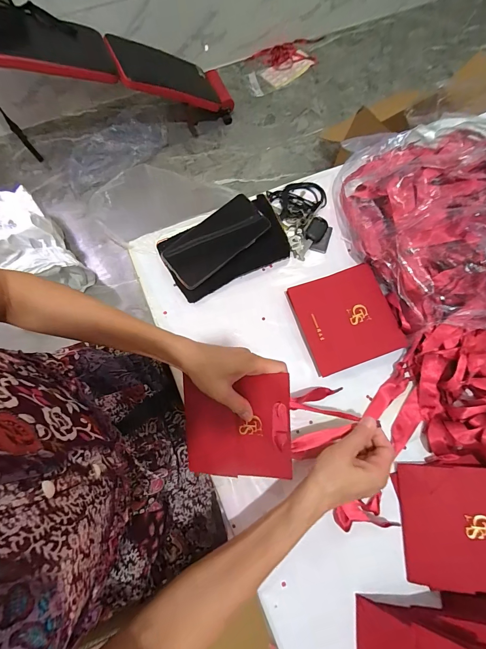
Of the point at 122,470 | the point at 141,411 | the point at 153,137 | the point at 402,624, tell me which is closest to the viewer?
the point at 122,470

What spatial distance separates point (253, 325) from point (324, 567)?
332mm

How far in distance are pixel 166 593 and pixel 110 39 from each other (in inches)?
73.01

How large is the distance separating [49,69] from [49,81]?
0.38m

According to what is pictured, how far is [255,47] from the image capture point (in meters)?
1.54

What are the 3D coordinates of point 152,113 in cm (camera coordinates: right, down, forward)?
(-45.9, -106.9, 152.5)

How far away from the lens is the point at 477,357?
41.3 centimetres

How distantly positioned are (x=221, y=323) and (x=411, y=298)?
280 mm

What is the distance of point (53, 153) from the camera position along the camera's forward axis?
1.58 metres

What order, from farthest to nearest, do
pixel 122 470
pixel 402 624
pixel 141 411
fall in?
1. pixel 141 411
2. pixel 402 624
3. pixel 122 470

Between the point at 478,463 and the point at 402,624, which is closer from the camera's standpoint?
the point at 402,624

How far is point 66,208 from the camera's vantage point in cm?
144.4

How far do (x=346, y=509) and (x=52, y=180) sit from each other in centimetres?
179.7

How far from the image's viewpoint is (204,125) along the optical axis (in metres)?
1.52

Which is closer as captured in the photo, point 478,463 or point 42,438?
point 42,438

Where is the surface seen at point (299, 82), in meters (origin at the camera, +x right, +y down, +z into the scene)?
(0.286, -1.217, 1.514)

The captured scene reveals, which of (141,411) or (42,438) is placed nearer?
(42,438)

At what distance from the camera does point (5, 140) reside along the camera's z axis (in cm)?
151.2

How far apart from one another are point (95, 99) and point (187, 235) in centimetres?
151.5

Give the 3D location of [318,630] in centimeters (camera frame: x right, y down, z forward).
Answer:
(9.2, 37.2, 36.5)

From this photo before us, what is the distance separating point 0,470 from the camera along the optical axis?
0.19 meters

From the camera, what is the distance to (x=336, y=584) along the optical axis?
0.38 m

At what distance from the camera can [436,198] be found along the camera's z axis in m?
0.44
